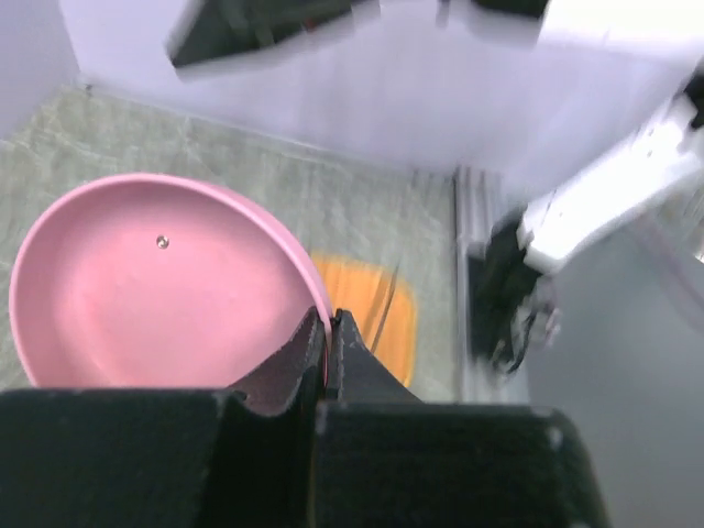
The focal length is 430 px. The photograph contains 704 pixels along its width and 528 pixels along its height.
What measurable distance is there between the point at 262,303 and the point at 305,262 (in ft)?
0.099

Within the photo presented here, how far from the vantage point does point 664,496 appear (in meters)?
0.527

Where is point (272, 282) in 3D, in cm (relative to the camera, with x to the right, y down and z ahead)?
(-2.7, 0.5, 15.0)

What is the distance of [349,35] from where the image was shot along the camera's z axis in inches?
25.85

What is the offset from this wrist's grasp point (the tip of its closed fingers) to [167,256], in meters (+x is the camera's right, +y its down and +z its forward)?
(-0.059, -0.021, 0.003)

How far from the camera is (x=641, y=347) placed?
65.9cm

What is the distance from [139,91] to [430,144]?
538mm

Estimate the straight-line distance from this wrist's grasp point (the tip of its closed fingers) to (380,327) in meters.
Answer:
0.420

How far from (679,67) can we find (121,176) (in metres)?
0.796

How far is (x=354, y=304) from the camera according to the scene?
22.52 inches

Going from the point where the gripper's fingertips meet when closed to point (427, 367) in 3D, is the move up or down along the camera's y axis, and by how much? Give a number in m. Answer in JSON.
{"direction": "down", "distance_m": 0.113}

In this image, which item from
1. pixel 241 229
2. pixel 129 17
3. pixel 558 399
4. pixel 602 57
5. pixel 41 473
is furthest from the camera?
pixel 129 17

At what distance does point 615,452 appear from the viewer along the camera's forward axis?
54.7cm

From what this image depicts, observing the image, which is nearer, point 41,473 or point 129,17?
point 41,473

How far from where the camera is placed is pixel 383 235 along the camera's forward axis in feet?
2.225

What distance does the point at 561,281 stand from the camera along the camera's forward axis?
70.2 cm

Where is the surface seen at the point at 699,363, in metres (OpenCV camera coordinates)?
(0.545, 0.151, 0.665)

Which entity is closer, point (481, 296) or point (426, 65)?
point (481, 296)

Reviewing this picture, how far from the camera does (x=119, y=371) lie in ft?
0.547

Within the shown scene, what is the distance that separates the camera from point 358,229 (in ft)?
2.213

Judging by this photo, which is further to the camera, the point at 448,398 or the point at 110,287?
the point at 448,398

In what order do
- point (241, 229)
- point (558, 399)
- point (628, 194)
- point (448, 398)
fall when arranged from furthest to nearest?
1. point (558, 399)
2. point (448, 398)
3. point (628, 194)
4. point (241, 229)

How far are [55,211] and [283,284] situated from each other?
0.075 meters

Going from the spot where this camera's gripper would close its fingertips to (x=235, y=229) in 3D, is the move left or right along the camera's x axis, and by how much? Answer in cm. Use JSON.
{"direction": "left", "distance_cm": 3.3}

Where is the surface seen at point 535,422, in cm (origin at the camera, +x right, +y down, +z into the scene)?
(1.4, 1.2, 3.3)

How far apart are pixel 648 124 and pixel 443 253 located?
13.01 inches

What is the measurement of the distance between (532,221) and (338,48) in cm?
40.8
